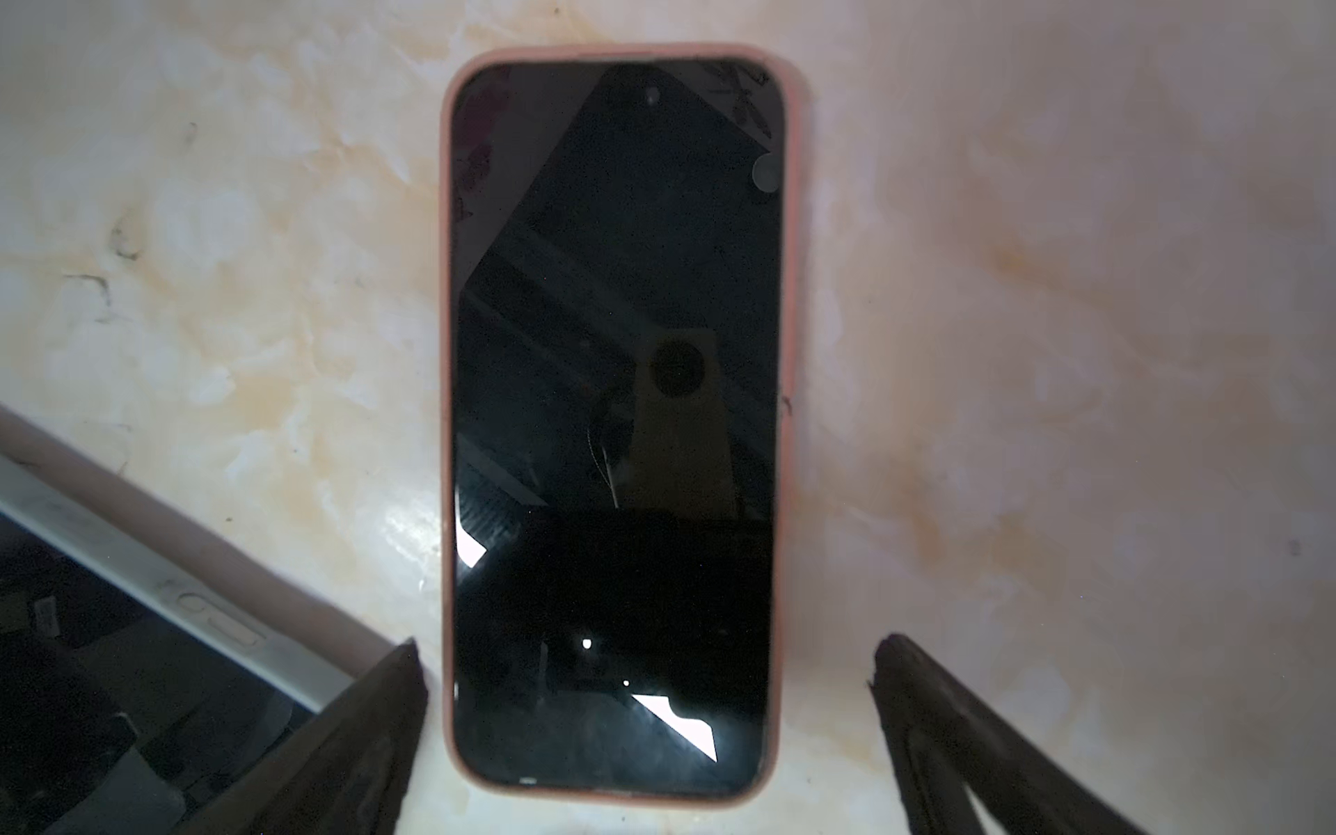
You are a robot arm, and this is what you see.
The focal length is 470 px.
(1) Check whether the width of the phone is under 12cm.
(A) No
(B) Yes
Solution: (B) Yes
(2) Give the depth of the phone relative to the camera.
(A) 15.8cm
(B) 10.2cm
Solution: (B) 10.2cm
